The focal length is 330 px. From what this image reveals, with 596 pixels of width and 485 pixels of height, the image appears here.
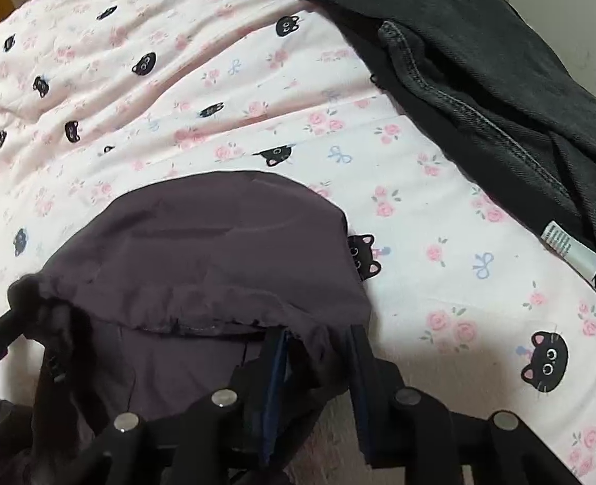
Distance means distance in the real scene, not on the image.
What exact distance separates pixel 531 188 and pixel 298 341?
0.589 feet

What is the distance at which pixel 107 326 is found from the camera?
0.510 ft

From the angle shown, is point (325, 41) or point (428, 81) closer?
point (428, 81)

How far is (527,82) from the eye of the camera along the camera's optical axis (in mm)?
193

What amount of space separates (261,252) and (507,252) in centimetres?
14.2

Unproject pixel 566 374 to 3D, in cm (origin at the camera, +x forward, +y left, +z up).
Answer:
(11.5, -13.9, -6.9)

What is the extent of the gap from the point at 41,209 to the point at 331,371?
367 mm

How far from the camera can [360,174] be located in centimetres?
22.2

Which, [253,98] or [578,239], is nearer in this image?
[578,239]

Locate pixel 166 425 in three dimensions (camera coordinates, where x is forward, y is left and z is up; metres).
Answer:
(0.067, 0.034, -0.045)

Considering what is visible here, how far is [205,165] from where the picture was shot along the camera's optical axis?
0.264 m

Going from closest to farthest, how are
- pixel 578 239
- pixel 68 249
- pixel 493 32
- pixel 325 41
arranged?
1. pixel 578 239
2. pixel 68 249
3. pixel 493 32
4. pixel 325 41

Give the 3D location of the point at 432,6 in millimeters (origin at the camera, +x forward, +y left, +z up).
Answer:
(211, -114, 208)

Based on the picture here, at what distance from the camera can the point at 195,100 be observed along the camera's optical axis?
1.001ft

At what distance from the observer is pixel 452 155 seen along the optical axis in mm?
211

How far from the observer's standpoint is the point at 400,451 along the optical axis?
0.059m

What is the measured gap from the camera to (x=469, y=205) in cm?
19.0

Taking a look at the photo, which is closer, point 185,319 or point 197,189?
point 185,319

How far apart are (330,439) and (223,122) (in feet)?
0.874

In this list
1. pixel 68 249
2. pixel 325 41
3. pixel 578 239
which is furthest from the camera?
pixel 325 41

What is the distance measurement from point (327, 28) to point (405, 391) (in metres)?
0.322

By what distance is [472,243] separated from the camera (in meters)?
0.175

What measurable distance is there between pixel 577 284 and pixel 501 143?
11.3 centimetres
